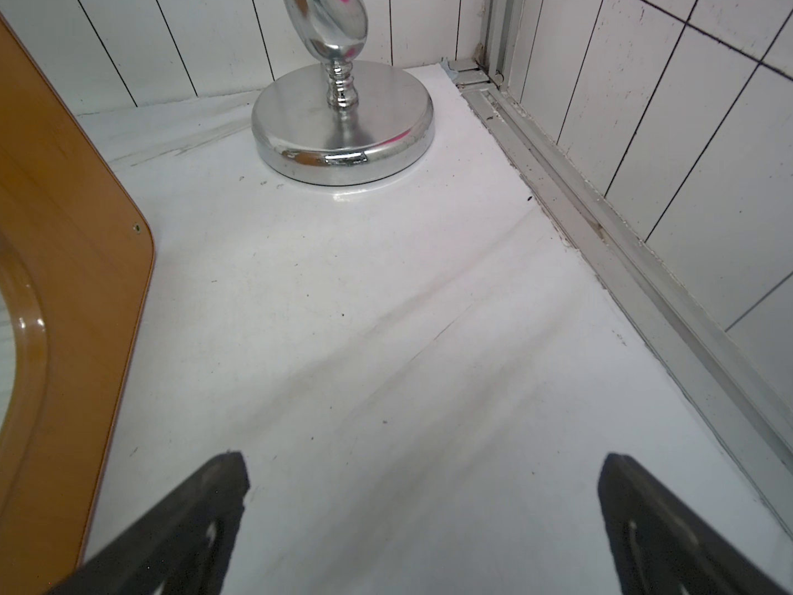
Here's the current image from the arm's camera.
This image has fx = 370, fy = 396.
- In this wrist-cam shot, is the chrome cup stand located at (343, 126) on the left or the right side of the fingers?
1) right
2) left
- 2) left
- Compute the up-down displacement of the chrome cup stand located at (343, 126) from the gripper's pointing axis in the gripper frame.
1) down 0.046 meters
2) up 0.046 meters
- 2) up 0.046 meters
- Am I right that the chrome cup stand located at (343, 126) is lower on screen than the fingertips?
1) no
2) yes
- 1) no
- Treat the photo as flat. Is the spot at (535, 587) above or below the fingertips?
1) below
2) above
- 1) below
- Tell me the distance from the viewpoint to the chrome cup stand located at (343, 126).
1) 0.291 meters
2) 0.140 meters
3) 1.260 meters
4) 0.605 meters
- 1) 0.291 meters
